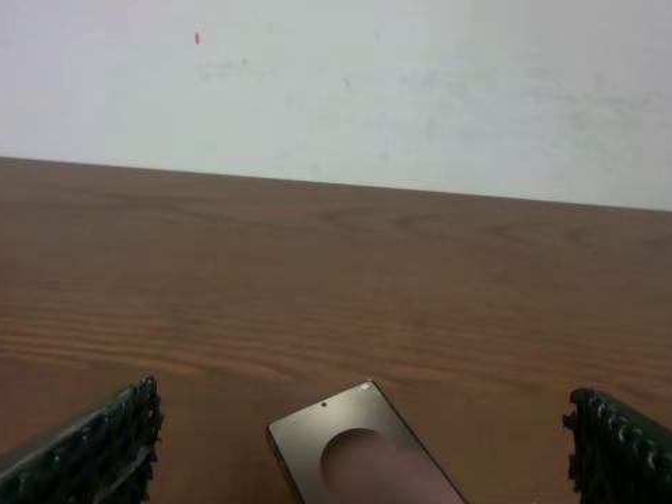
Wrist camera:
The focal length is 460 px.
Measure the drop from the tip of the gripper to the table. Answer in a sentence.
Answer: The tips are 17.1 cm up.
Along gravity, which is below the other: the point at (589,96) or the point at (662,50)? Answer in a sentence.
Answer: The point at (589,96) is lower.
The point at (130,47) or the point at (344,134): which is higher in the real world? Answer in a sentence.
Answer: It's the point at (130,47).
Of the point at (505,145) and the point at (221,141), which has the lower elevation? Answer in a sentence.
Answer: It's the point at (221,141).
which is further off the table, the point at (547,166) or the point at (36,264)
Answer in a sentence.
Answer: It's the point at (547,166).
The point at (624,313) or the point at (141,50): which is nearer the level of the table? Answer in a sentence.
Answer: The point at (624,313) is lower.
